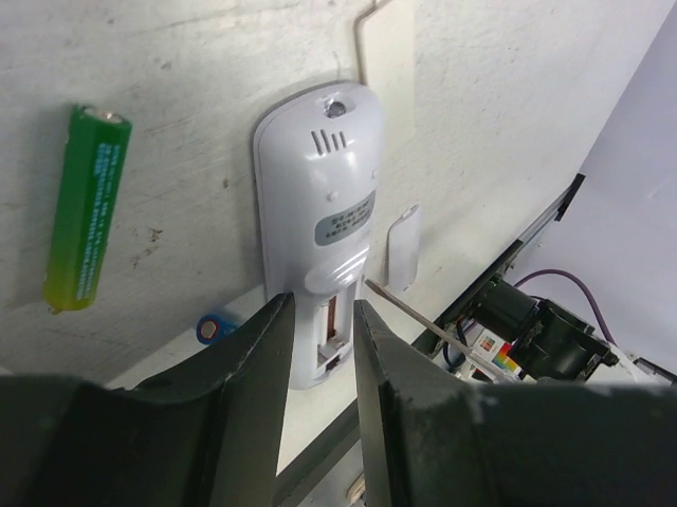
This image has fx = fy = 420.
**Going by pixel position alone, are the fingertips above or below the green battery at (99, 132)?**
In the frame, the fingertips are below the green battery at (99, 132).

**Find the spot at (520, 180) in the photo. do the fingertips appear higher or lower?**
In the photo, the fingertips appear lower than the spot at (520, 180).

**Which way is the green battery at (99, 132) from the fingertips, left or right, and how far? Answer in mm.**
38 mm to the left to line up with the green battery at (99, 132).

